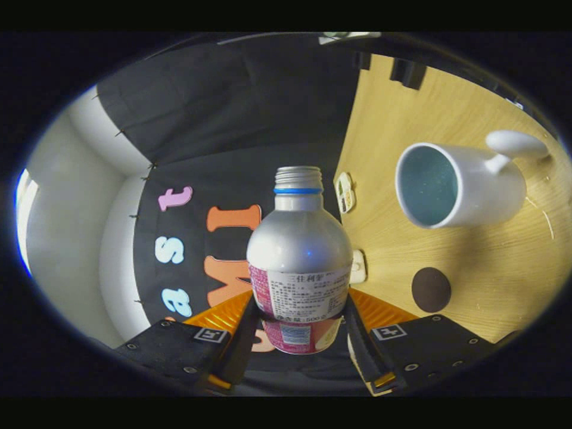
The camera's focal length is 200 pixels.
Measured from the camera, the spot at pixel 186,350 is five centimetres away.
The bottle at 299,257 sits nine centimetres from the camera.
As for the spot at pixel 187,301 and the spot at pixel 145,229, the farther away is the spot at pixel 145,229.
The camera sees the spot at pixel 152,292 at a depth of ninety-one centimetres.
